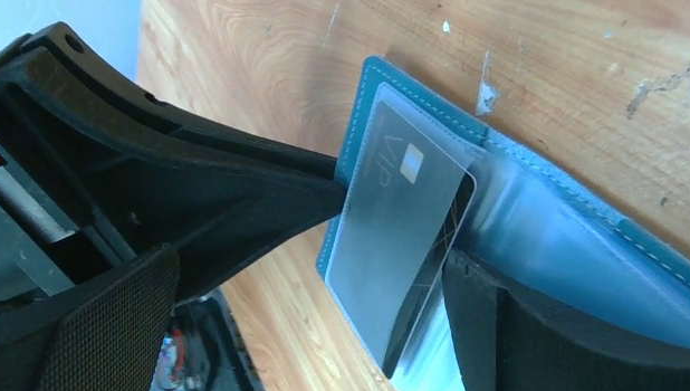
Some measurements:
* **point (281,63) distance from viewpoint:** 9.8 inches
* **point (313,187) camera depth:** 7.3 inches
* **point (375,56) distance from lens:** 6.7 inches
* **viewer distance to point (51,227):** 5.7 inches
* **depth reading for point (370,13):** 7.3 inches
